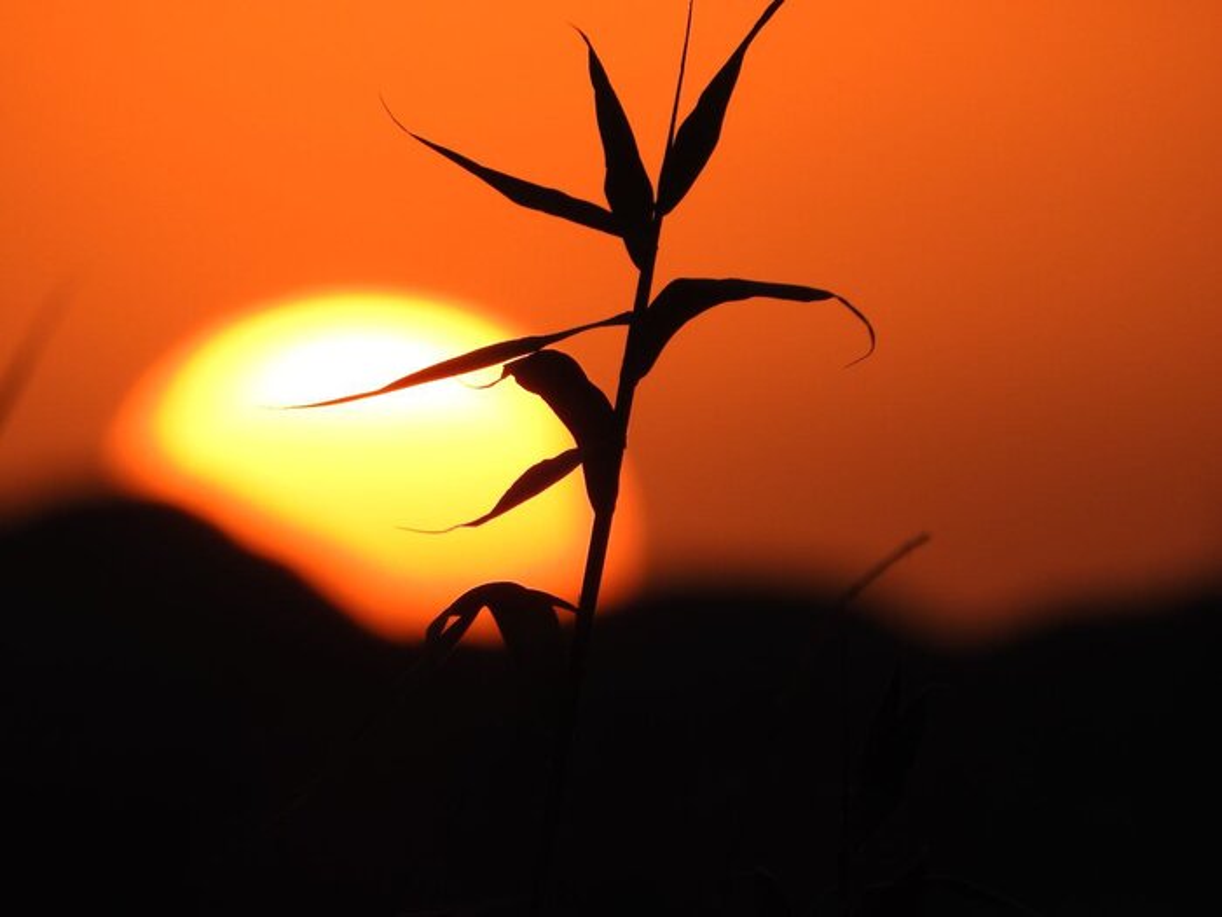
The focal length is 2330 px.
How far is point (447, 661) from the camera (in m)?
1.471
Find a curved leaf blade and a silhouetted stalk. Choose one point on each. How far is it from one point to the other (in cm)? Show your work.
Curved leaf blade: pixel (475, 358), depth ≈ 149.7 cm
Silhouetted stalk: pixel (590, 599), depth ≈ 145.9 cm
Difference in the image plane ≈ 16.9 cm
Depth difference = 149.7 − 145.9 = 3.8 cm
Total distance = √(difference in the image plane² + depth difference²) = √(16.9² + 3.8²) = 17.3 cm
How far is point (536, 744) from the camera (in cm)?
150.5
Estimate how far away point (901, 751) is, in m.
1.544
